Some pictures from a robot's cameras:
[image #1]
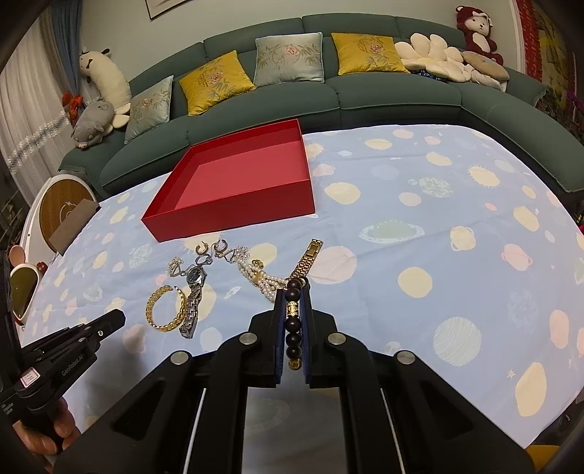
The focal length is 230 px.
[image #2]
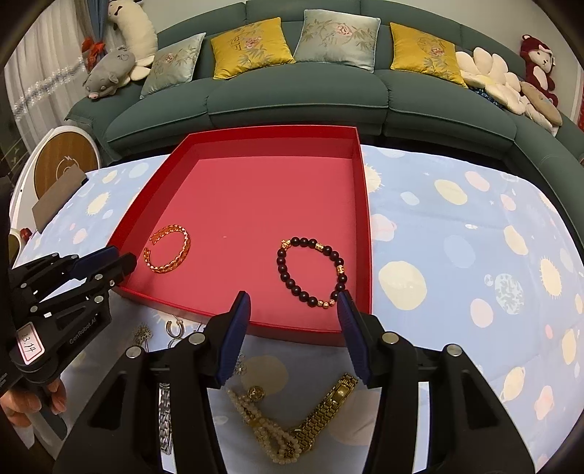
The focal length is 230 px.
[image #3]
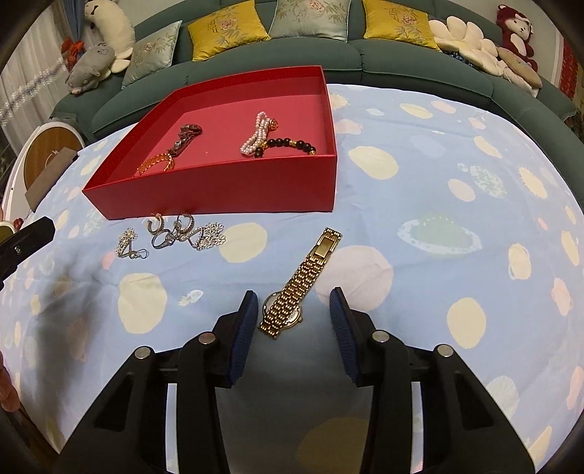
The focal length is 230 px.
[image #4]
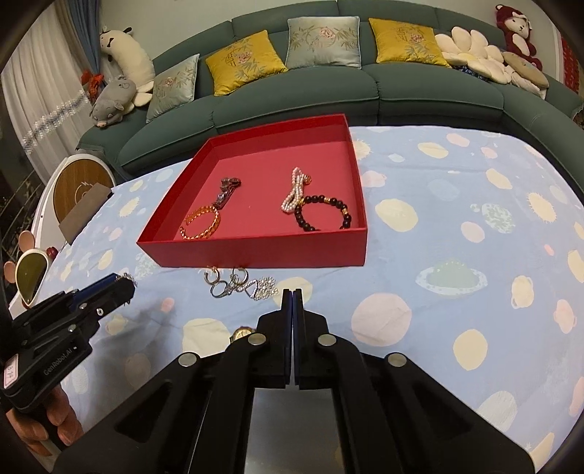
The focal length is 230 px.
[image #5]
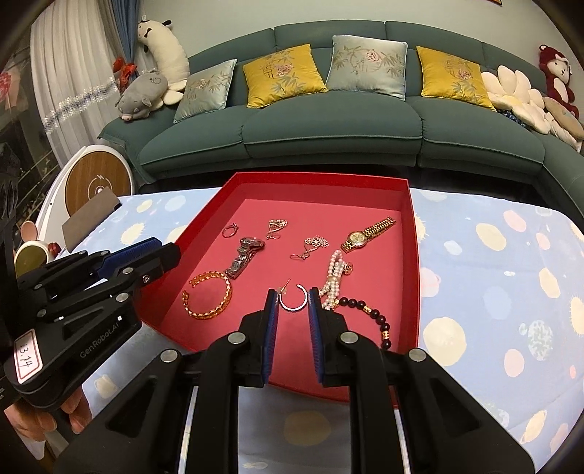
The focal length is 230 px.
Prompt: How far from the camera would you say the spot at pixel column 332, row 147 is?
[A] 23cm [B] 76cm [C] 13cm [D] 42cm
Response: [B] 76cm

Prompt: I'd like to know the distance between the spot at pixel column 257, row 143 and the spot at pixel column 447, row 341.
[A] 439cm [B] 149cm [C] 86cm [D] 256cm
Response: [C] 86cm

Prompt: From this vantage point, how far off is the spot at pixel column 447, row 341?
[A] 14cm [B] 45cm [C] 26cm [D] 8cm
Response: [A] 14cm

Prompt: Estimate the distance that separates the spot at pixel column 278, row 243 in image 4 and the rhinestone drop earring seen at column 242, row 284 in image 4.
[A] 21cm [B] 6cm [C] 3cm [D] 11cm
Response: [B] 6cm

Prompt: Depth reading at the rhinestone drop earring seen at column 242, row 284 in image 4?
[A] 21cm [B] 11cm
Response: [A] 21cm

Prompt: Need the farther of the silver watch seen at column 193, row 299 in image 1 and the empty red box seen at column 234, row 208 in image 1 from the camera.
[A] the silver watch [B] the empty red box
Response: [B] the empty red box

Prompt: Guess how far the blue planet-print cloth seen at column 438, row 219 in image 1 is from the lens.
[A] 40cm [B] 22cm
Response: [B] 22cm

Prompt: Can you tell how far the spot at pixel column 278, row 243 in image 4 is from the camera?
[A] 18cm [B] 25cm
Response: [A] 18cm

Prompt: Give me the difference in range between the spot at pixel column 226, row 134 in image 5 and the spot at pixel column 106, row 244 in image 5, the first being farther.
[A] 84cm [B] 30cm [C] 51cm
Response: [C] 51cm

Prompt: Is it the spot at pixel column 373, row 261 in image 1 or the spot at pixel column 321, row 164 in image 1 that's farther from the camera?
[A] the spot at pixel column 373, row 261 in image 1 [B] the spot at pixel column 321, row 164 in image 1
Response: [B] the spot at pixel column 321, row 164 in image 1

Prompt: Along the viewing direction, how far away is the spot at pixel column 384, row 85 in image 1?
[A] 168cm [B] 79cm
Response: [B] 79cm

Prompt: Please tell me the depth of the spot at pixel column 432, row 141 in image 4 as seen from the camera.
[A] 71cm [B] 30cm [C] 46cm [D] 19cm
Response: [B] 30cm

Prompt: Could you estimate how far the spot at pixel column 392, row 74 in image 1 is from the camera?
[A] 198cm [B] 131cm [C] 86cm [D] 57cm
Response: [C] 86cm

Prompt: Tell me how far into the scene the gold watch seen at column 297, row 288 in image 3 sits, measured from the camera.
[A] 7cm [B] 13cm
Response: [B] 13cm

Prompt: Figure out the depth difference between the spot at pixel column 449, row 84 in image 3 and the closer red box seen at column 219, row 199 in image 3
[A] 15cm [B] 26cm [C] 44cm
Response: [C] 44cm

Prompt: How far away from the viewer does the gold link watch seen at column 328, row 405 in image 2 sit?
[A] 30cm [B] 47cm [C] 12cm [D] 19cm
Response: [C] 12cm

